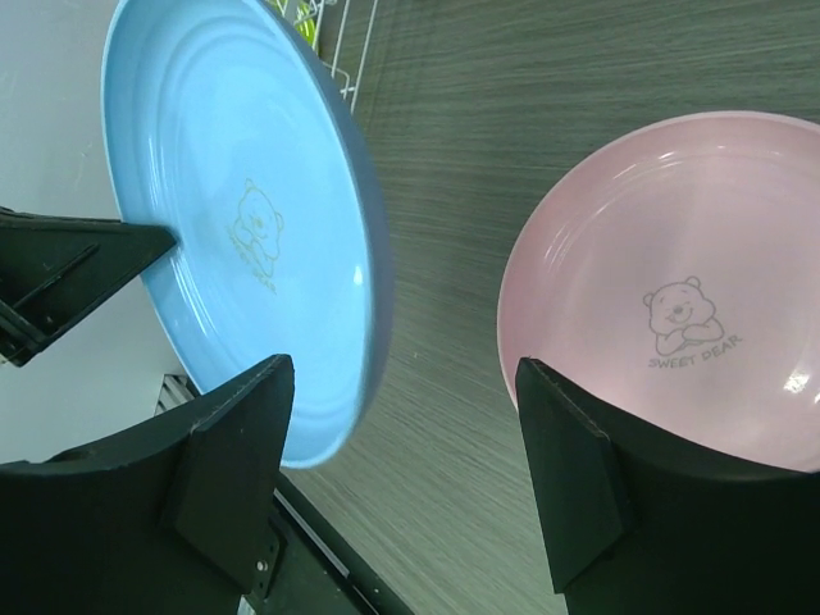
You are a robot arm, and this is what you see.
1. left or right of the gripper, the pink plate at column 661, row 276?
right
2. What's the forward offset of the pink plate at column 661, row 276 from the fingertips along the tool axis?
4.2in
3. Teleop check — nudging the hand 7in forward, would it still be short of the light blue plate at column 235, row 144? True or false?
false
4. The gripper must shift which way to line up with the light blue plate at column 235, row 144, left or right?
left
